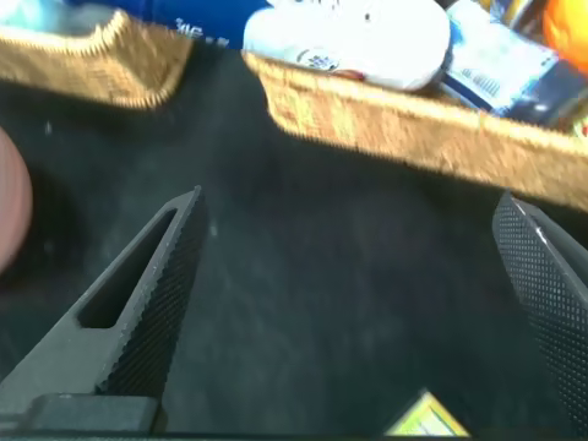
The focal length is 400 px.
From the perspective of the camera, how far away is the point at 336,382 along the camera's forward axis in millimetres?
224

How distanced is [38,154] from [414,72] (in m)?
0.268

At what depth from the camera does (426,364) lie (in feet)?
0.715

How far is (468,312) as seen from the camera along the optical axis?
0.221 metres

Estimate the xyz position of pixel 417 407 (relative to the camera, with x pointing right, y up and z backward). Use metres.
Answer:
(0.065, -0.098, -0.202)

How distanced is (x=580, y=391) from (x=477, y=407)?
15.0 centimetres

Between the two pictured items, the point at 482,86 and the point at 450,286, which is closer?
the point at 482,86

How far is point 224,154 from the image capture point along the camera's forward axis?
273 mm

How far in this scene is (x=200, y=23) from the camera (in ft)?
0.583

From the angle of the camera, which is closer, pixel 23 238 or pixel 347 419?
pixel 347 419

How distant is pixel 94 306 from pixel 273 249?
167 mm

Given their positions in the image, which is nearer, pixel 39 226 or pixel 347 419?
pixel 347 419

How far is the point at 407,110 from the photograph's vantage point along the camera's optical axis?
19.1 centimetres

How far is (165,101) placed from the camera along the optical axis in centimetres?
29.2

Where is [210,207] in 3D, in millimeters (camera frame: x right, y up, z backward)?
(-54, 8, -265)

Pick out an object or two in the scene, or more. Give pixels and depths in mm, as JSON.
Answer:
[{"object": "white bottle", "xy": [348, 44], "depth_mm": 183}]

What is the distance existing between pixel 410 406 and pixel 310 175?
0.488ft

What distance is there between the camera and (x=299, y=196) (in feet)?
0.839
